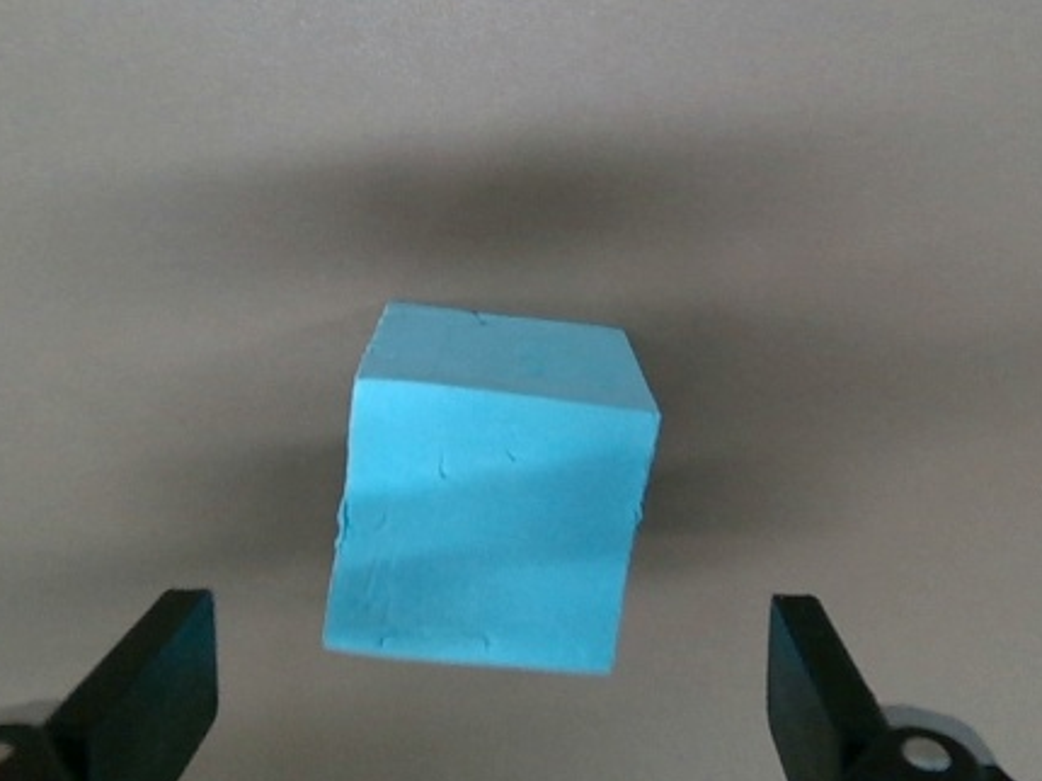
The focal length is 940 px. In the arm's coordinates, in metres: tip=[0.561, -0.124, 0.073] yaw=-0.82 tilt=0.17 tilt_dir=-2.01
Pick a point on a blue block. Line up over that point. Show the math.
Blue block: pixel (502, 432)
Spot straight below the gripper: (495, 540)
Gap right in the picture ≈ 0.002 m
Gap up in the picture ≈ 0.023 m
Picture right, in the arm's axes = (cos(yaw), sin(yaw)) = (cos(-0.82), sin(-0.82)) = (0.682, -0.731)
Picture up, in the arm's axes = (-sin(yaw), cos(yaw)) = (0.731, 0.682)
Move = gap right × picture right + gap up × picture up = 0.002 × (0.682, -0.731) + 0.023 × (0.731, 0.682) = (0.018, 0.014) m
Target = tip + move = (0.561, -0.124) + (0.018, 0.014) = (0.579, -0.110) m
Length of the move = √(0.018² + 0.014²) = 0.023 m
Lined up already (within 0.02 m)? 0.023 ≥ 0.02, so no
